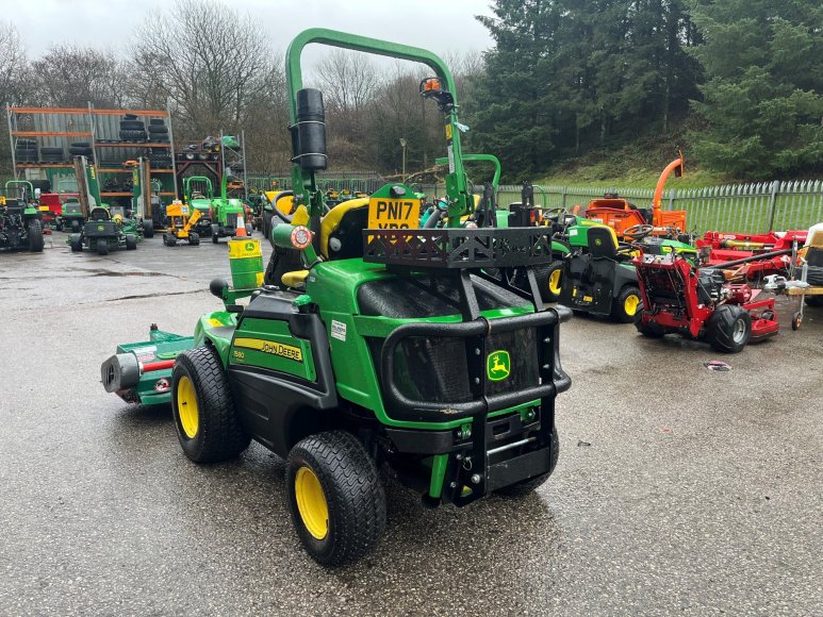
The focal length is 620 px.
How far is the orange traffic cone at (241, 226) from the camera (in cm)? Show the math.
Edge pixels: (240, 212), (239, 238)
Physical size ~ 18.5 cm
Size in pixels = sqrt((240 - 239)**2 + (238 - 212)**2) = 26 px
Depth = focal length * physical size / size in pixels = 620 * 18.5 / 26 = 441.2 cm
